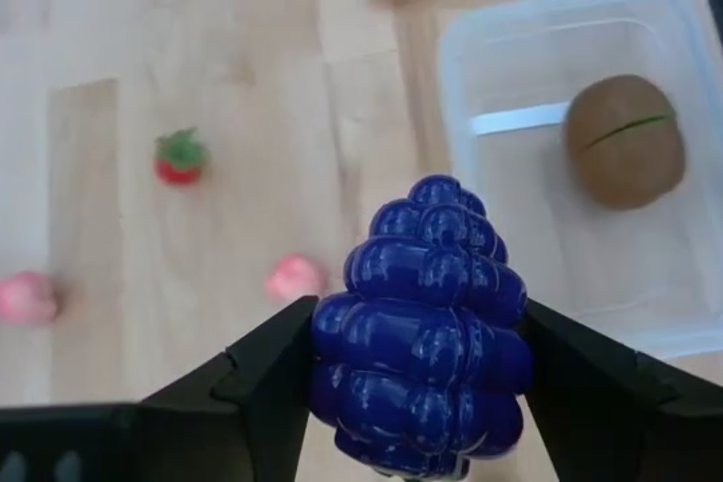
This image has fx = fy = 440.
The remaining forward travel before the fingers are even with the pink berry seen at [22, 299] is 11.9 cm.
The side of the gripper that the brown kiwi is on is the right.
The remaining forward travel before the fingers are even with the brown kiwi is 11.4 cm.
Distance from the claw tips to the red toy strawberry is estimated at 21.0 cm.
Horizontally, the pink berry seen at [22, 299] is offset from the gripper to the left.
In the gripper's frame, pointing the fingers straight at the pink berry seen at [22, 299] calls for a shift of 21.3 cm left and 5.6 cm down.
